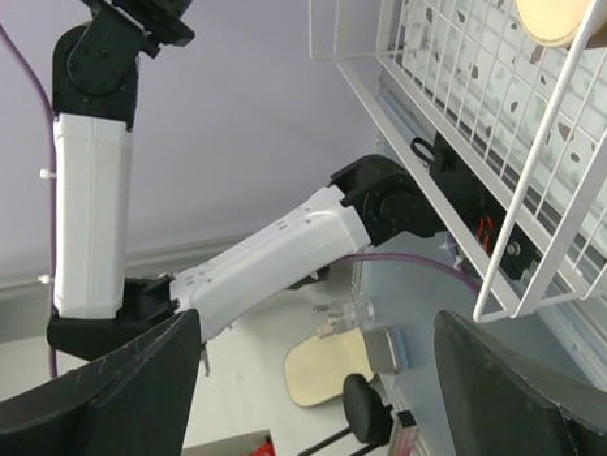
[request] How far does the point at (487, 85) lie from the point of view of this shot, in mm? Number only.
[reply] 503
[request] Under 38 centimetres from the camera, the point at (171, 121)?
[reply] nope
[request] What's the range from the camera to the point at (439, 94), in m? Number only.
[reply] 0.602
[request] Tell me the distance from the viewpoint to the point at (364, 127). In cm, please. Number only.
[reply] 79.5
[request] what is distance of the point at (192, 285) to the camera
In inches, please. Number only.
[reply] 19.2
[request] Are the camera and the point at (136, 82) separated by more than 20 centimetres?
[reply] yep
